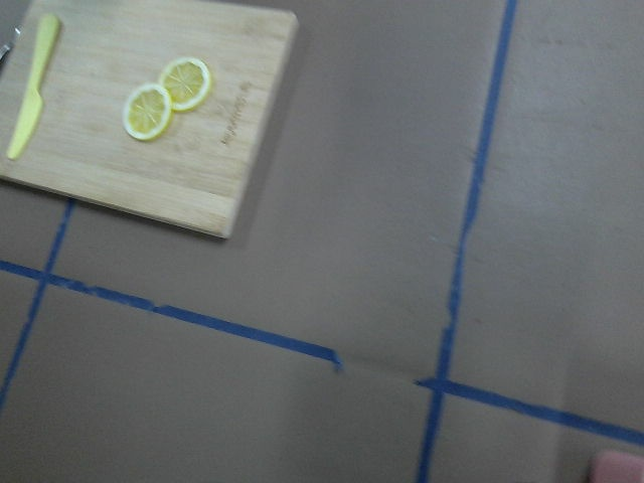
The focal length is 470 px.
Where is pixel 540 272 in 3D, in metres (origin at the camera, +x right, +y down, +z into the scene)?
(0.180, 0.027, 0.385)

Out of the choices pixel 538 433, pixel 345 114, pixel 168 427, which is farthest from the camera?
pixel 345 114

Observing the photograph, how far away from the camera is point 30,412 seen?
43.9 cm

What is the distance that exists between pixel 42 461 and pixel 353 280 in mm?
330

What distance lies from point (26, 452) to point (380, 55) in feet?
1.665

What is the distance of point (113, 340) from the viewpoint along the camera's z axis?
0.441 metres

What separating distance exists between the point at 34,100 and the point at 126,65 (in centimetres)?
11.2

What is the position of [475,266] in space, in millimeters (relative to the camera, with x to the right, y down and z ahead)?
(129, 22, 396)

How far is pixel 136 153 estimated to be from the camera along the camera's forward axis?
47.1 centimetres

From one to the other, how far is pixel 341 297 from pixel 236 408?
13.2 cm

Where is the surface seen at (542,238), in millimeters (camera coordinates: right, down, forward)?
(185, -1, 391)

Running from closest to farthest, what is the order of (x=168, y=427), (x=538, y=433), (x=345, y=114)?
(x=538, y=433) → (x=168, y=427) → (x=345, y=114)

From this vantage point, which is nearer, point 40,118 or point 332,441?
point 332,441

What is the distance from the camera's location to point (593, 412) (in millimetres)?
352

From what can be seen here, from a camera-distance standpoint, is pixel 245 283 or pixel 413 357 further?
pixel 245 283

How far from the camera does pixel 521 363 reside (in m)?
0.370

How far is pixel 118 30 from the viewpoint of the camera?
51.7cm

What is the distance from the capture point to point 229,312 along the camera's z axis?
1.399 ft

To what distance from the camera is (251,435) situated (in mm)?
395

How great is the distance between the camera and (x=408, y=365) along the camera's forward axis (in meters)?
0.385

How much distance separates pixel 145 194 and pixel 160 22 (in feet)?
0.655

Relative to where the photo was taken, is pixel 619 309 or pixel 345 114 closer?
pixel 619 309

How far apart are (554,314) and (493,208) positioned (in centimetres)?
10.0
